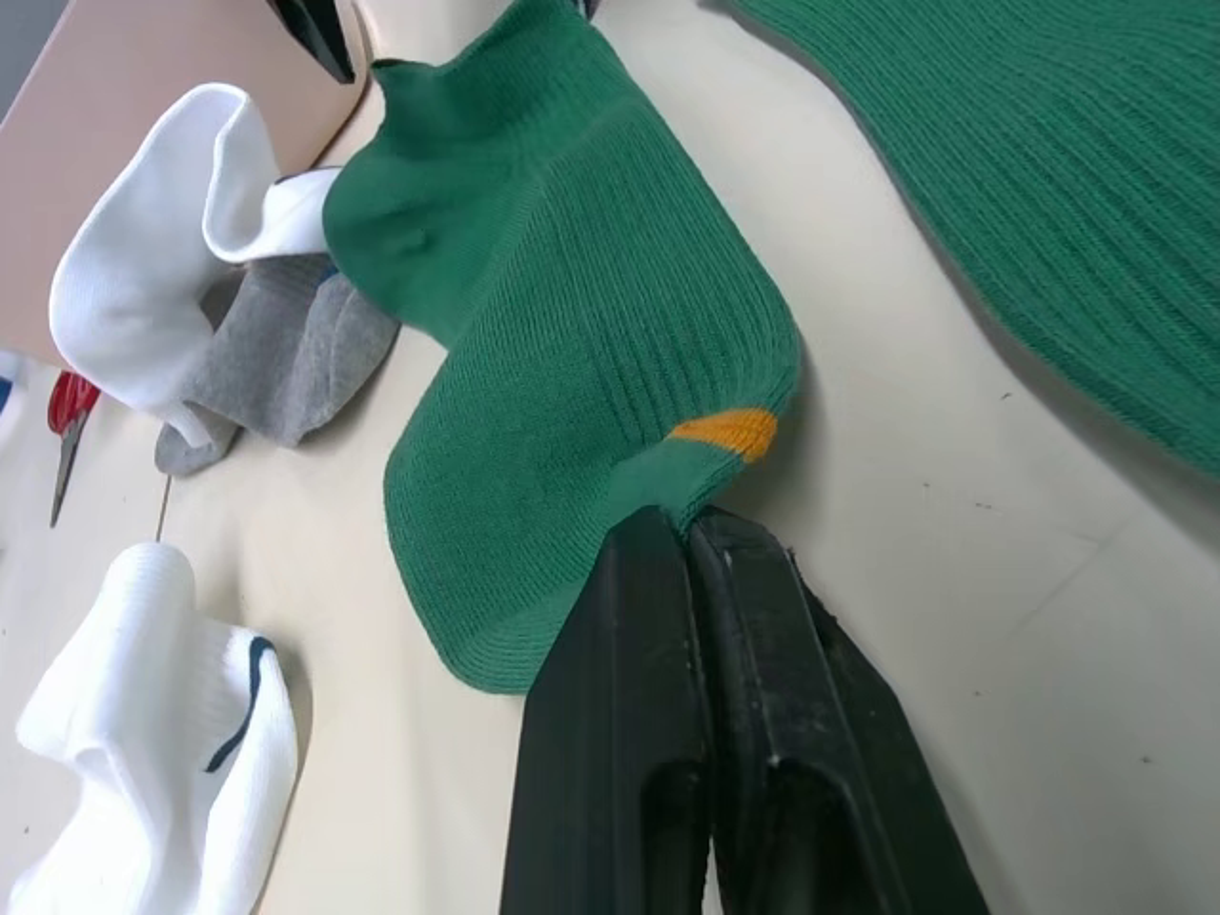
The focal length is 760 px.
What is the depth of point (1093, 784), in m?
0.079
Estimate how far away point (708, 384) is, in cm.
12.0
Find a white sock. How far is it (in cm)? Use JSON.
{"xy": [197, 201], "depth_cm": 26.0}
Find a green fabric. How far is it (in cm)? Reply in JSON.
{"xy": [523, 214], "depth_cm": 16.2}
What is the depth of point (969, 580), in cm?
9.5
